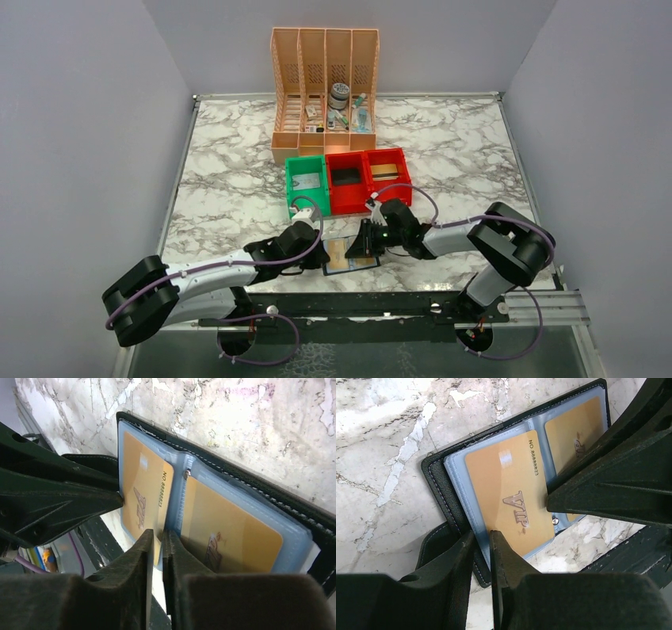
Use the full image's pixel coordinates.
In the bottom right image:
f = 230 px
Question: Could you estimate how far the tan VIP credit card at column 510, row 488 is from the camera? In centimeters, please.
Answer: 15.1

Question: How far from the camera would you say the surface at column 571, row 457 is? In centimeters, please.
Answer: 17.5

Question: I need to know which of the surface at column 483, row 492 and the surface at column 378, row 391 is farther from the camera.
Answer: surface at column 483, row 492

